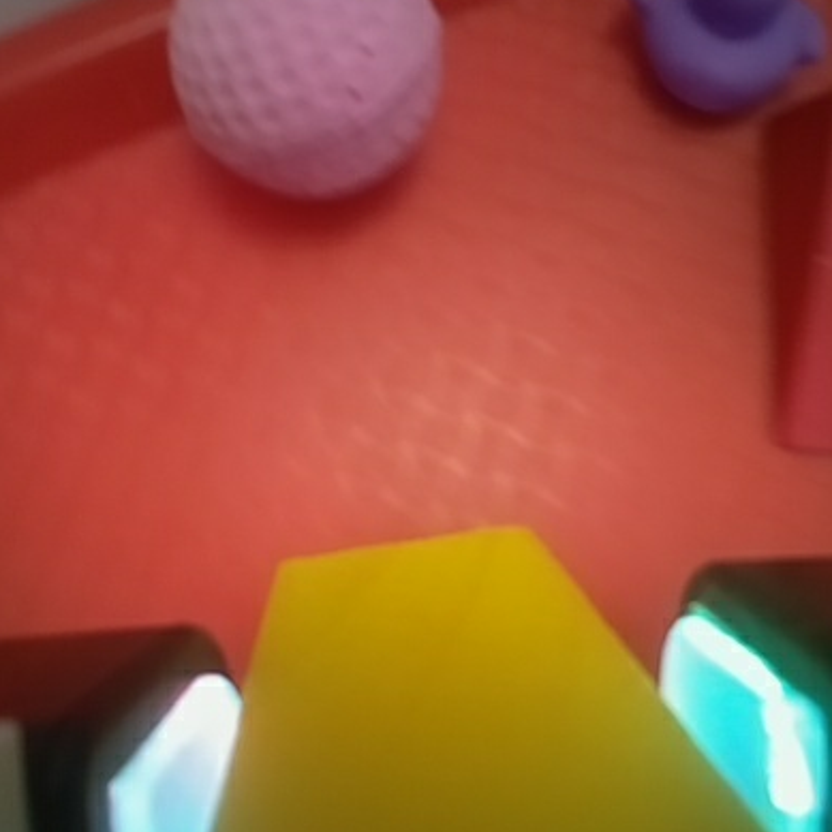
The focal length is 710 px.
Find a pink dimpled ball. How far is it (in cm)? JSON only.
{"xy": [304, 28], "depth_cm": 8.5}
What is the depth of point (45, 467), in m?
0.111
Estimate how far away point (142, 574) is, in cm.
11.0
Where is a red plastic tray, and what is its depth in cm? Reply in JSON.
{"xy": [114, 379], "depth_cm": 11.4}
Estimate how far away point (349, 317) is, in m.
0.119
